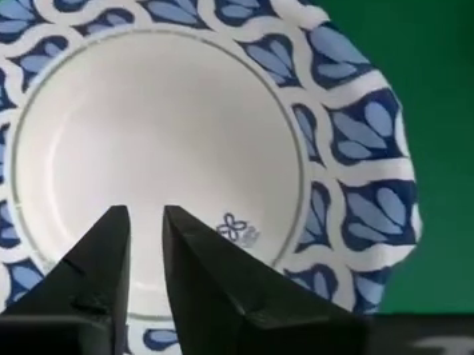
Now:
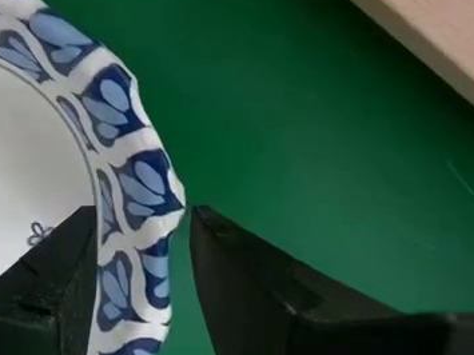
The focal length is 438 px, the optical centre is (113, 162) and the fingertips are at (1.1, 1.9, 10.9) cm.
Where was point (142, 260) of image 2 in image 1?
[355, 281]
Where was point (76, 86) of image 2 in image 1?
[333, 100]
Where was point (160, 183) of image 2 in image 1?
[402, 214]
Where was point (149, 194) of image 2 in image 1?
[386, 222]
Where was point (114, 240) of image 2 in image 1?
[316, 252]
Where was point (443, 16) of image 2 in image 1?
out of view
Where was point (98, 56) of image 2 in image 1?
[372, 78]
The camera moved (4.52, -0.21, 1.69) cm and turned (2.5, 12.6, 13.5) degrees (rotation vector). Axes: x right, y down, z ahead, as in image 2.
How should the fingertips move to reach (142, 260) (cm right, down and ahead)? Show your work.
Match in image 1: (355, 281)
Lens distortion: small
Corrected for the turn = (355, 281) rotated by (-2.5, -12.6, -13.5) degrees = (264, 245)
Shift in x = 264 - 142 = 122 px
Pixels from centre = 264 - 113 = 151 px
Depth = (focal length * move right - pixels from centre * move ahead) / shift = (438 * 4.52 - 151 * 1.69) / 122 = (1979.76 - 255.19) / 122 = 1724.57 / 122 = 14.1 cm
Right of the camera = (x - centre x) * depth / focal length = (142 - 113) * 14.1 / 438 = 0.9 cm
Down from the camera = (y - centre y) * depth / focal length = (260 - 162) * 14.1 / 438 = 3.2 cm
From the fingertips = (right, down, depth) - fingertips = (0.9, 3.2, 14.1) - (1.1, 1.9, 10.9) = (-0.2, 1.3, 3.2) cm
Between the fingers? no
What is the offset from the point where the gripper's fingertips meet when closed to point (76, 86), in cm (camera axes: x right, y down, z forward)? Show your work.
Match in image 1: (333, 100)
Lens distortion: small
Corrected for the turn = (333, 100) rotated by (-2.5, -12.6, -13.5) degrees = (206, 88)
Shift in x = 206 - 76 = 130 px
Pixels from centre = 206 - 113 = 93 px
Depth = (focal length * move right - pixels from centre * move ahead) / shift = (438 * 4.52 - 93 * 1.69) / 130 = (1979.76 - 157.17) / 130 = 1822.59 / 130 = 14.0 cm
Right of the camera = (x - centre x) * depth / focal length = (76 - 113) * 14.0 / 438 = -1.2 cm
Down from the camera = (y - centre y) * depth / focal length = (86 - 162) * 14.0 / 438 = -2.4 cm
From the fingertips = (right, down, depth) - fingertips = (-1.2, -2.4, 14.0) - (1.1, 1.9, 10.9) = (-2.3, -4.3, 3.1) cm
Between the fingers? no
